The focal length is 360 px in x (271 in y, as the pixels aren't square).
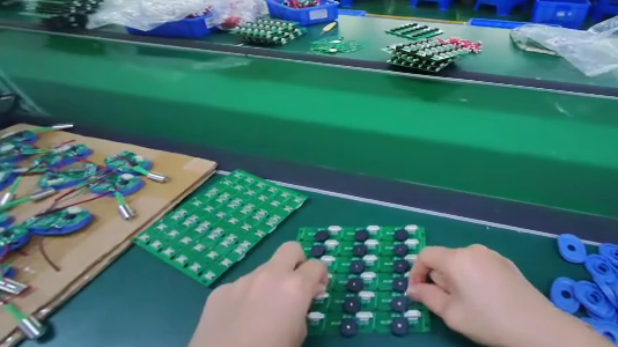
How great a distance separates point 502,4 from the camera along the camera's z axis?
258.2 cm

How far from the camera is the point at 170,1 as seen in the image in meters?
0.80

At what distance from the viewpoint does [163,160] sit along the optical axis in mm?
495

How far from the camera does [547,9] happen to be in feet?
6.97

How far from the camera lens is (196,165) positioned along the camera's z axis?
18.89 inches

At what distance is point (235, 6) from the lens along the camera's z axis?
35.13 inches

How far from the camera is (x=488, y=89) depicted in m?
0.68
